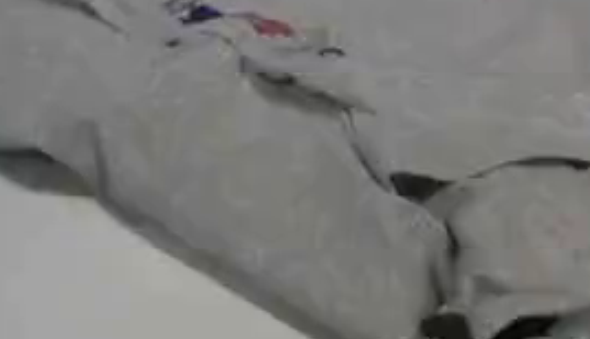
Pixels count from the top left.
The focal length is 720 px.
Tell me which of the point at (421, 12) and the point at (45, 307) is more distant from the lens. The point at (421, 12)
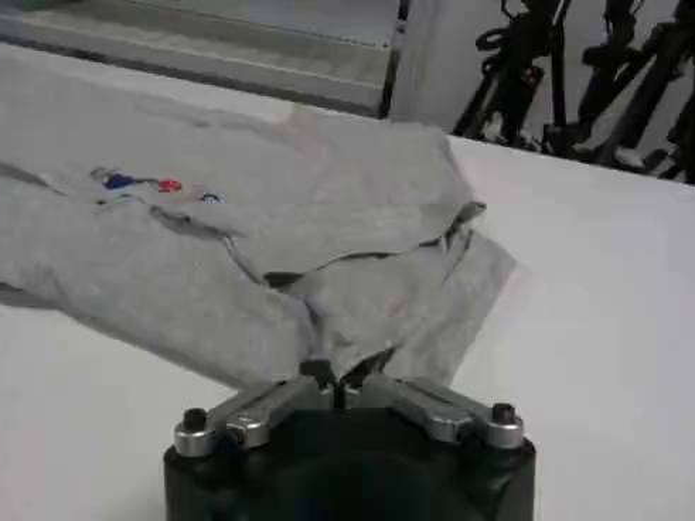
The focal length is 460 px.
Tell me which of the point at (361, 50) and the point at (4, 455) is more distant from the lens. The point at (361, 50)
